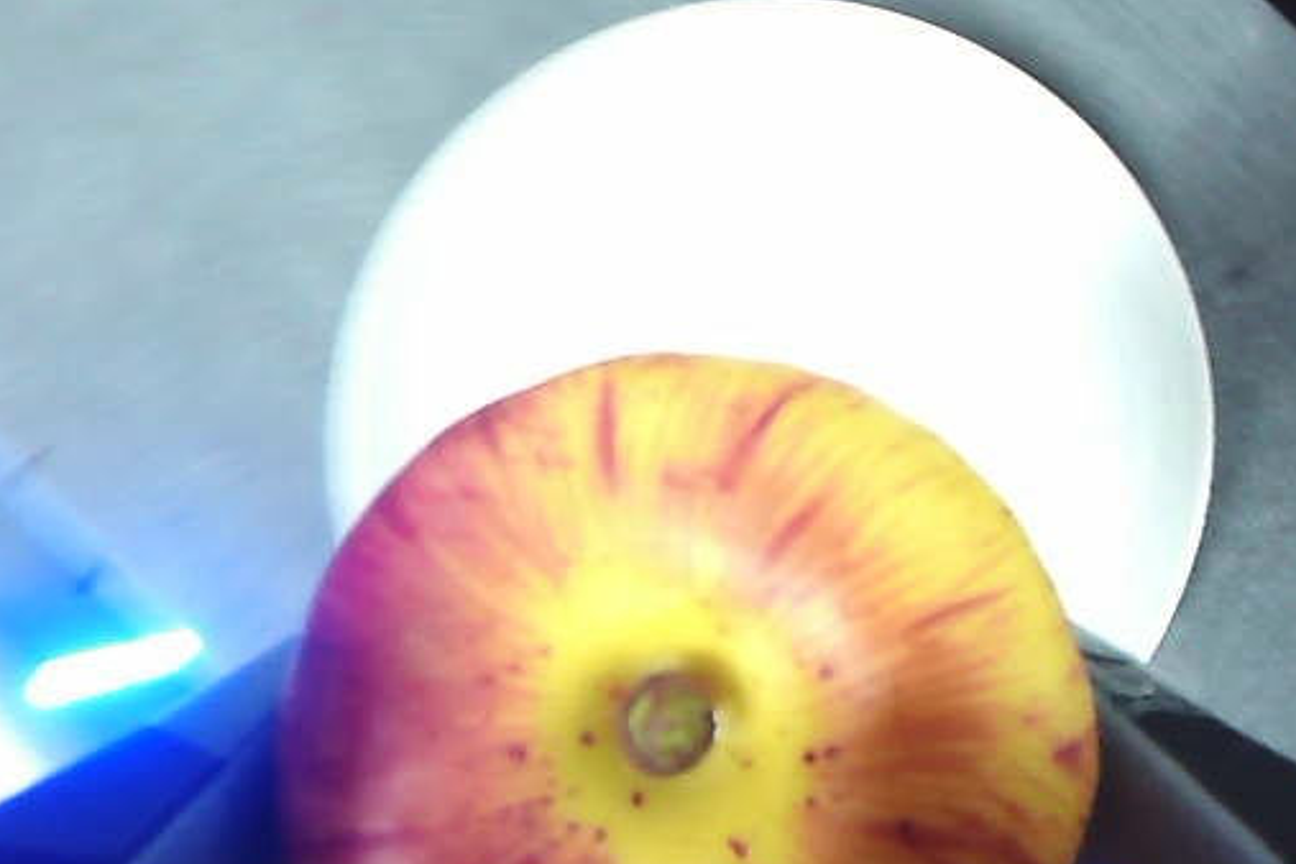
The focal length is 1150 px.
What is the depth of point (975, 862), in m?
0.086
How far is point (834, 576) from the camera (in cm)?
8.7
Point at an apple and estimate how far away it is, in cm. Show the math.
Location: (683, 640)
Edge pixels: (290, 686), (1087, 686)
Span in the image = 1087 − 290 = 797 px
Actual span ≈ 6.4 cm
Depth = focal length × actual span / span in the image = 1150 × 6.4 / 797 = 9.2 cm
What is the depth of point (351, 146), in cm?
30.4
